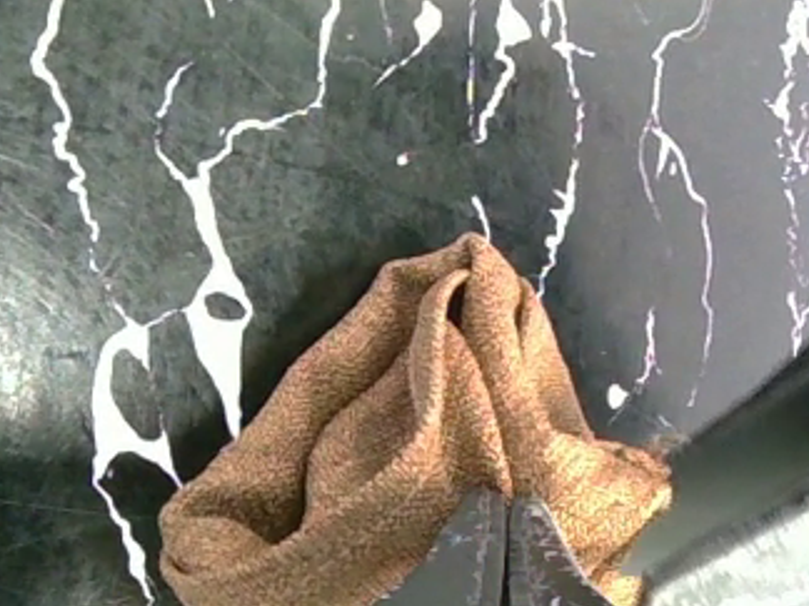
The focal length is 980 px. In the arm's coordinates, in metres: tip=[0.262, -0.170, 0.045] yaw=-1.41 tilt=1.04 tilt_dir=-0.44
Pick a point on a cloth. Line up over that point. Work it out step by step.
Cloth: pixel (435, 397)
Going straight down, the gripper lands at: (366, 488)
Offset right in the image ~ -0.012 m (measured parallel to the ground, though from here the point appears right of the landing spot)
Offset up in the image ~ 0.019 m
Image right, in the arm's axes = (cos(yaw), sin(yaw)) = (cos(-1.41), sin(-1.41)) = (0.160, -0.987)
Image up, in the arm's axes = (-sin(yaw), cos(yaw)) = (0.987, 0.160)
Move = offset right * image right + offset up * image up = -0.012 * (0.160, -0.987) + 0.019 * (0.987, 0.160) = (0.017, 0.015) m
Target = tip + move = (0.262, -0.170) + (0.017, 0.015) = (0.279, -0.155) m
Length of the move = sqrt(0.017**2 + 0.015**2) = 0.023 m
Lined up to begin with (within 0.02 m)? 0.023 >= 0.02, so no
